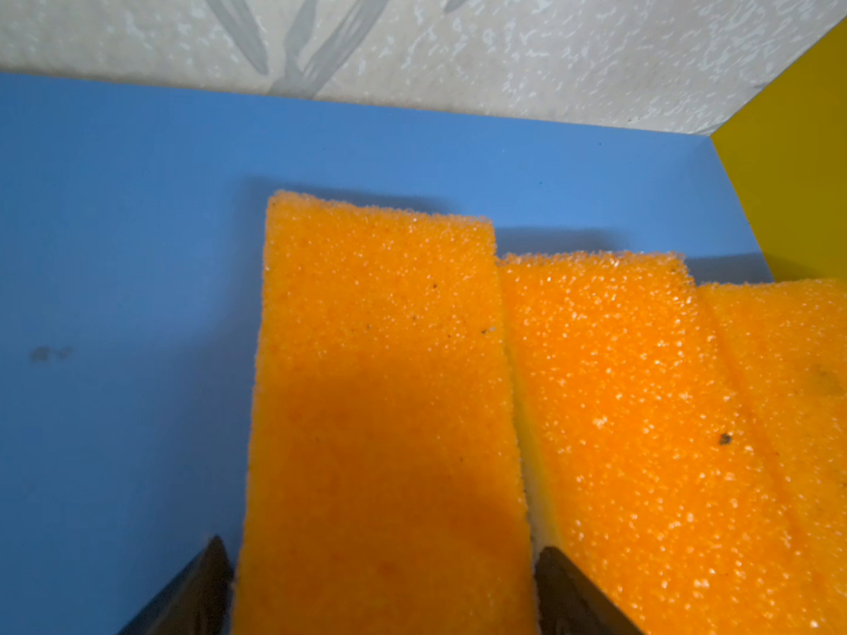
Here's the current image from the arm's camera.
- Which side of the photo, top or bottom, should a crop start from so that the coarse rectangular orange sponge at (830, 451) disappears before the innermost orange sponge at (396, 308)? Answer in JSON.
- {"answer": "bottom"}
- Suppose a coordinate system puts the innermost orange sponge at (396, 308) at a lower x than the orange-faced sponge at (652, 498). Toward which image side, left or right, does x increase? Answer in JSON.
- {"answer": "right"}
- A vertical line sweeps across the photo from left to right. Which does it reach last, the orange-faced sponge at (652, 498) or the coarse rectangular orange sponge at (830, 451)? Answer in JSON.
- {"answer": "the coarse rectangular orange sponge"}
- If the coarse rectangular orange sponge at (830, 451) stays put and the innermost orange sponge at (396, 308) is nudged so they touch, which way is the innermost orange sponge at (396, 308) nudged, right or left, as the camera sees it? Answer in JSON.
- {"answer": "right"}
- In a coordinate system for this image where y increases upward, would the innermost orange sponge at (396, 308) get a higher y value than the orange-faced sponge at (652, 498)? Answer in JSON.
- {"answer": "yes"}
